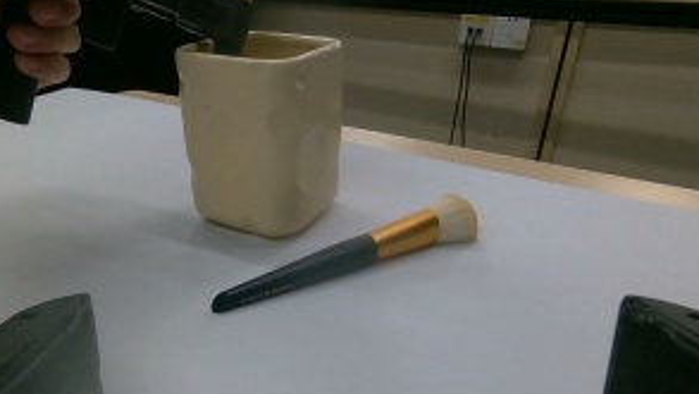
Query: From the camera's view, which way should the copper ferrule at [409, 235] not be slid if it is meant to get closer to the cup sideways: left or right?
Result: Right.
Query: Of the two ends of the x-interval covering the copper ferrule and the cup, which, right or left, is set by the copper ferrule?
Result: Right.
